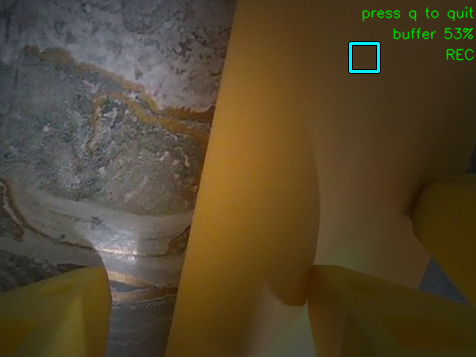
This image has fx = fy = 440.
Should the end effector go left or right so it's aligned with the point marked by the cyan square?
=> right
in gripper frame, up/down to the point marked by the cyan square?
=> up by 4.4 cm
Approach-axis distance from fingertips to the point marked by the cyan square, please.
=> around 2.2 cm
